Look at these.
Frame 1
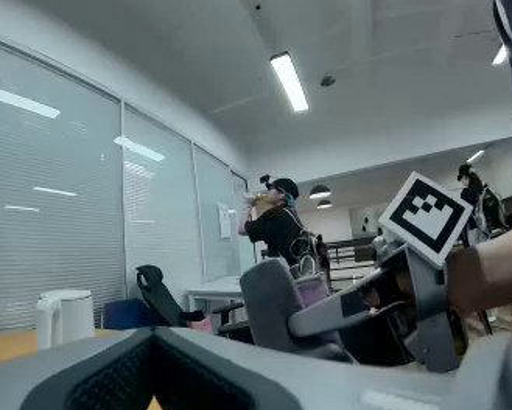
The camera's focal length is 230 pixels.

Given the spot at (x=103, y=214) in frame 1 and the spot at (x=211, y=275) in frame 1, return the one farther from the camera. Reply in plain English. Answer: Between the spot at (x=103, y=214) in frame 1 and the spot at (x=211, y=275) in frame 1, the more distant from the lens is the spot at (x=211, y=275) in frame 1.
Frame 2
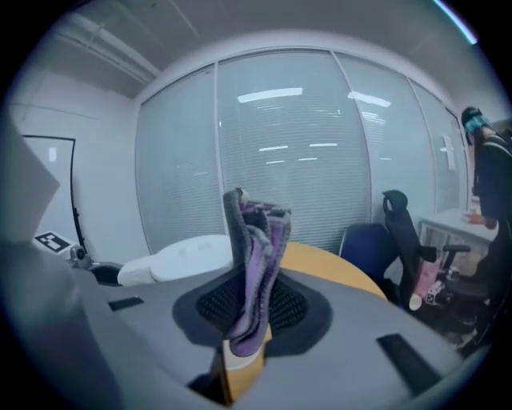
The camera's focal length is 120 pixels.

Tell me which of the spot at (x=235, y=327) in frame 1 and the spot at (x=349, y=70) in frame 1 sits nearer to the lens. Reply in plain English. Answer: Between the spot at (x=235, y=327) in frame 1 and the spot at (x=349, y=70) in frame 1, the one more in the foreground is the spot at (x=235, y=327) in frame 1.
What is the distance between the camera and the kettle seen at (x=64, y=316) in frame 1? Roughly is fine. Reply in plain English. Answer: The camera is separated from the kettle seen at (x=64, y=316) in frame 1 by 0.4 m.
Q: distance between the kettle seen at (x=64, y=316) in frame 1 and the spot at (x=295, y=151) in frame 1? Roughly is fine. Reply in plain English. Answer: A straight line from the kettle seen at (x=64, y=316) in frame 1 to the spot at (x=295, y=151) in frame 1 would be 4.4 m long.
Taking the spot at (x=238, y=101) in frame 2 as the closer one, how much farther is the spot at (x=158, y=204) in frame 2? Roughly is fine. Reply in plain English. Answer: The additional distance from the camera to the spot at (x=158, y=204) in frame 2, beyond the spot at (x=238, y=101) in frame 2, is 0.2 m.
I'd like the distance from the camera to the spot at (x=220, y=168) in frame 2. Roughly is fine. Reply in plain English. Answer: The spot at (x=220, y=168) in frame 2 has a depth from the camera of 0.8 m.
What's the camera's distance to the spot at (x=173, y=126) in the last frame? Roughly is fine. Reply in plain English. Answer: The spot at (x=173, y=126) in the last frame has a depth from the camera of 0.9 m.
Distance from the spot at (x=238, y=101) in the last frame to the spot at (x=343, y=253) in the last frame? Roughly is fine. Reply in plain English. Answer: The distance separating the spot at (x=343, y=253) in the last frame and the spot at (x=238, y=101) in the last frame is roughly 1.3 m.
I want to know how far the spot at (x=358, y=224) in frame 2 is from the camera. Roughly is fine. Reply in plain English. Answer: The range from the camera to the spot at (x=358, y=224) in frame 2 is 0.7 m.
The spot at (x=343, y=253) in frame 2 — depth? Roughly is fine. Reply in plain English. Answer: The spot at (x=343, y=253) in frame 2 is at a depth of 0.6 m.
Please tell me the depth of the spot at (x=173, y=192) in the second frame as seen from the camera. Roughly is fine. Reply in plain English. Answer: The spot at (x=173, y=192) in the second frame is at a depth of 0.9 m.
